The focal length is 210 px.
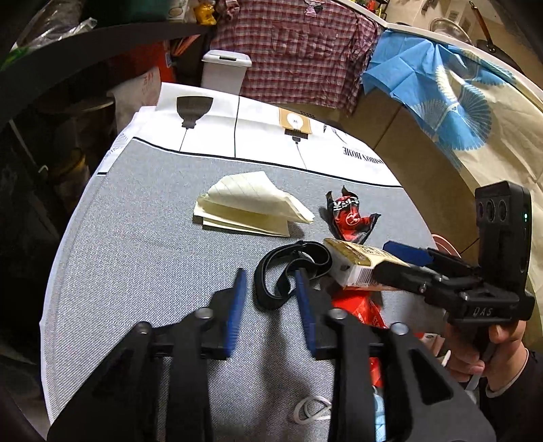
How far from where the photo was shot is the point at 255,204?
6.56 inches

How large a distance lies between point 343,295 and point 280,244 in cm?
7.1

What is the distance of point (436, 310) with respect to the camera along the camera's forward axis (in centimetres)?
18.6

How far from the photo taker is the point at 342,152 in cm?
33.3

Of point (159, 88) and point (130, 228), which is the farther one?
point (159, 88)

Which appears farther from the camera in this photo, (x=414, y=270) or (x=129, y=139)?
(x=129, y=139)

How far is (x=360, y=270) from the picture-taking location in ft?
0.438

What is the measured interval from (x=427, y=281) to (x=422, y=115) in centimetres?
69.7

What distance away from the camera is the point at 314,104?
38.86 inches

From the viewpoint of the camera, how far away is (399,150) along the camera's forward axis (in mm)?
686

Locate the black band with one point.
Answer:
(292,268)

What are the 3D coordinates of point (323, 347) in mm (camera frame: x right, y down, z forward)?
(19, 45, 63)

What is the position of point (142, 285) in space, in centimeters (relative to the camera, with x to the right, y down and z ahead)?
(-8.9, 4.4, 11.9)

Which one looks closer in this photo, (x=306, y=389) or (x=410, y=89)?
(x=306, y=389)

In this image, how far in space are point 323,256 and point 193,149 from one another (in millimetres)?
187

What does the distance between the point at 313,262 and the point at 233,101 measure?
0.256 m

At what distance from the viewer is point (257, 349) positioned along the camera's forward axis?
123 millimetres

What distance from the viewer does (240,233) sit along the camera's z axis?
0.179 metres
